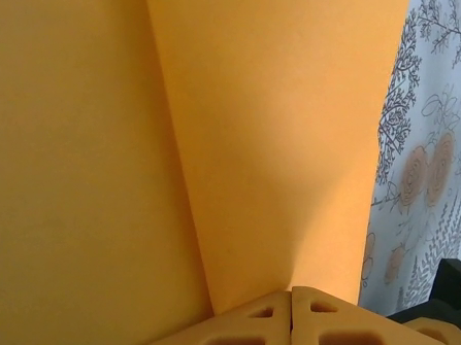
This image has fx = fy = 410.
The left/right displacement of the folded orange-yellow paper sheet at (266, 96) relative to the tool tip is 0.5 cm to the left.
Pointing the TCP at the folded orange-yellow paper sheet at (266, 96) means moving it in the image up.
